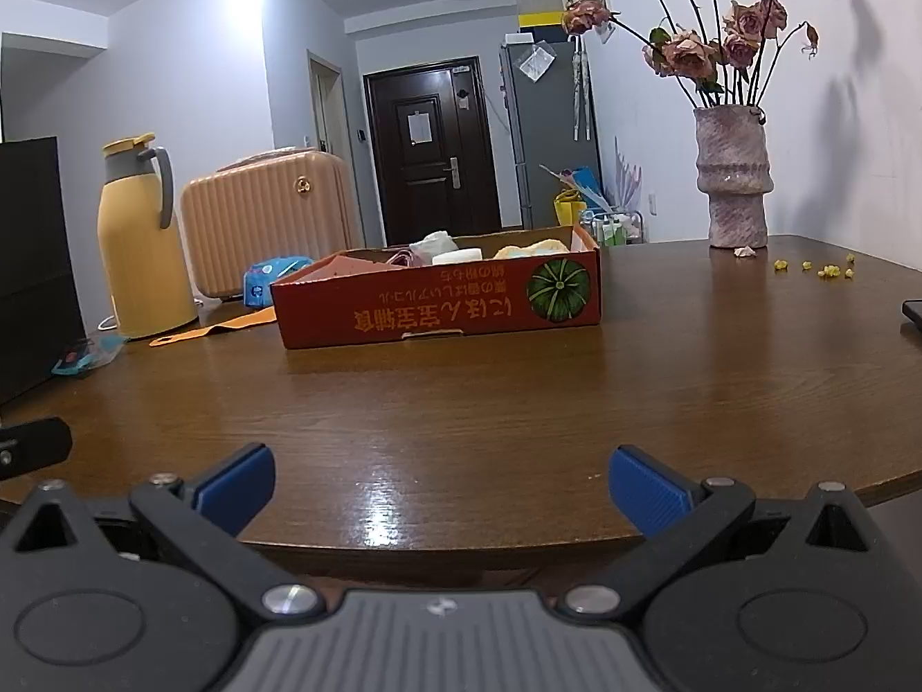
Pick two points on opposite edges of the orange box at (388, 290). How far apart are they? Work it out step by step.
Actual span ≈ 32.0 cm
Opposite edges: (273, 300), (599, 274)
Span in pixels = sqrt((599 - 273)^2 + (300 - 274)^2) = 327 px
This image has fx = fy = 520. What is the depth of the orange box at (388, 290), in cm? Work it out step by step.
Distance = focal length * actual span / span in pixels = 520 * 32.0 / 327 = 50.9 cm
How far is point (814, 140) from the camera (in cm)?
73.2
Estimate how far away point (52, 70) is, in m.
2.855
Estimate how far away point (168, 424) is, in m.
0.366
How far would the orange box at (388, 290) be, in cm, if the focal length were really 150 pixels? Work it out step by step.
Distance = focal length * actual span / span in pixels = 150 * 32.0 / 327 = 14.7 cm
